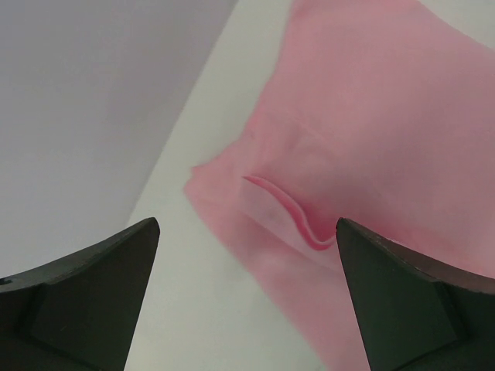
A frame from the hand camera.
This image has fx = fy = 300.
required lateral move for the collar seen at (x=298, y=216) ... right
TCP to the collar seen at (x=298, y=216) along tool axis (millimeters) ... 50
